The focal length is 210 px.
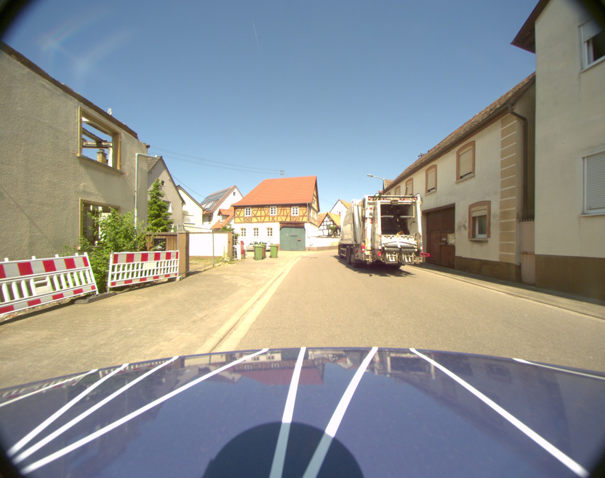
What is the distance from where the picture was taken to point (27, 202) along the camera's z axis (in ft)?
15.6

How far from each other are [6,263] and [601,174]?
44.7 ft

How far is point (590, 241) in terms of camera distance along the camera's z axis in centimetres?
531

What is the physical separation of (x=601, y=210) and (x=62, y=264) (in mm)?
13105

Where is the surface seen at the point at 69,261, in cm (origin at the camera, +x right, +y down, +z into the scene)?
(-612, 54, 555)

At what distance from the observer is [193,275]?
30.7 ft

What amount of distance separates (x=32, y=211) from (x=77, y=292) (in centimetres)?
212

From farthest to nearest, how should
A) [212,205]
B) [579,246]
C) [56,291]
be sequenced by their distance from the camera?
[212,205], [579,246], [56,291]

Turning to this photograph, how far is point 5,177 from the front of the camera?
440 cm

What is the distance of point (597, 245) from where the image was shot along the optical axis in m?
5.17

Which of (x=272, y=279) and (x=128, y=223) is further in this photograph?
(x=272, y=279)

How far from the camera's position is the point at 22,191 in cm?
467

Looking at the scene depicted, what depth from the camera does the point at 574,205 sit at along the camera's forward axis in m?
5.61

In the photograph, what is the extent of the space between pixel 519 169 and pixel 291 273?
952 centimetres

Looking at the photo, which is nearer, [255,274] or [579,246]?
[579,246]

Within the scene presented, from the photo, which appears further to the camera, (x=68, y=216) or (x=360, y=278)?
(x=360, y=278)

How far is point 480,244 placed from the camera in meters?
8.73

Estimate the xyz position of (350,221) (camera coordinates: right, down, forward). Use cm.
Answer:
(269, -115, 1224)

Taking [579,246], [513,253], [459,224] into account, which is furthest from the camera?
[459,224]

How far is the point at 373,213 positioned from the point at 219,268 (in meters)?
8.52

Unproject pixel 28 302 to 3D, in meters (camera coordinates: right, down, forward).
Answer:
(-6.16, 1.37, 4.76)

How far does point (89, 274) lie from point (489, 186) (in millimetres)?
13417

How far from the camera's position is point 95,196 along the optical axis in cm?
639
